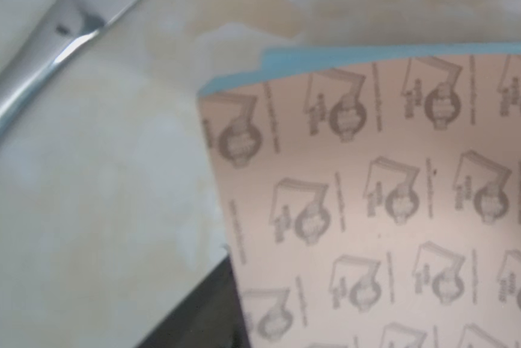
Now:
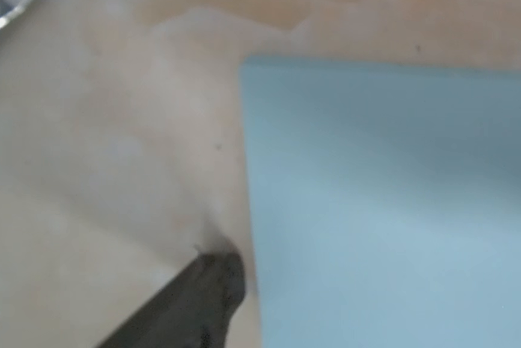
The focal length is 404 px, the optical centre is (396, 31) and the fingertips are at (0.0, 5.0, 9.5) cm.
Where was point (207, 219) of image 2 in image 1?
[227, 183]
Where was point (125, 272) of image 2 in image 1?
[157, 230]
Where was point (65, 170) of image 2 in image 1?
[121, 145]
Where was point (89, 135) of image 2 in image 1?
[142, 118]
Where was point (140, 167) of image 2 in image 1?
[178, 142]
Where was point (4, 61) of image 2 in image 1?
[86, 65]
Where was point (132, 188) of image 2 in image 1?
[170, 159]
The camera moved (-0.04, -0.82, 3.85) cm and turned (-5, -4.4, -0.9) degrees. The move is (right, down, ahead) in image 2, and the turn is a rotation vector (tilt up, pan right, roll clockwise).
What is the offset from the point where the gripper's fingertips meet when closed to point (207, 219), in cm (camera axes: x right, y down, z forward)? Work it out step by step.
Match in image 1: (227, 183)
Lens distortion: small
Without the rotation = (227, 183) rotated by (5, 4.4, 0.9) degrees = (265, 138)
Shift in y = 138 - 219 = -81 px
Pixels from centre = 138 - 31 = 107 px
Depth = (focal length × move down - pixels from centre × move ahead) / shift = (404 × (-0.82) - 107 × 3.85) / (-81) = (-331.28 - 411.95) / (-81) = -743.23 / (-81) = 9.2 cm
Right of the camera ≈ -4.3 cm
Down from the camera ≈ 4.0 cm
From the fingertips = (right, down, depth) - fingertips = (-4.3, 4.0, 9.2) - (0.0, 5.0, 9.5) = (-4.3, -1.0, -0.3) cm
Between the fingers? maybe
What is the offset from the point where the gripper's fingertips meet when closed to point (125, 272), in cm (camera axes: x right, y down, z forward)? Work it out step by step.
Match in image 1: (157, 230)
Lens distortion: small
Without the rotation = (157, 230) rotated by (5, 4.4, 0.9) degrees = (202, 178)
Shift in y = 178 - 272 = -94 px
Pixels from centre = 178 - 31 = 147 px
Depth = (focal length × move down - pixels from centre × move ahead) / shift = (404 × (-0.82) - 147 × 3.85) / (-94) = (-331.28 - 565.95) / (-94) = -897.23 / (-94) = 9.5 cm
Right of the camera ≈ -6.4 cm
Down from the camera ≈ 5.3 cm
From the fingertips = (right, down, depth) - fingertips = (-6.4, 5.3, 9.5) - (0.0, 5.0, 9.5) = (-6.4, 0.3, 0.0) cm
Between the fingers? no
